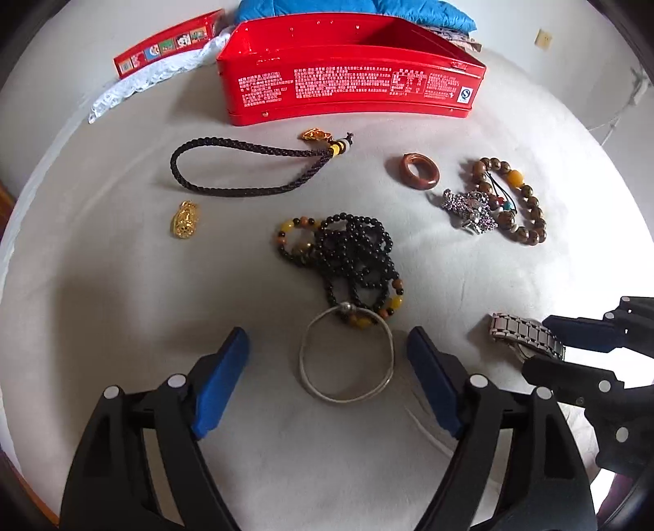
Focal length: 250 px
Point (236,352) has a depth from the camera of 9.7 centimeters.
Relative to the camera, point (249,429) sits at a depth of 9.7 centimeters.
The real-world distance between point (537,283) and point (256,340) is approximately 18.1 centimeters.
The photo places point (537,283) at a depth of 12.9 centimeters.
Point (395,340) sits 11.6 centimeters from the camera.
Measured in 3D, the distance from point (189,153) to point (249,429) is 20.3 centimeters.
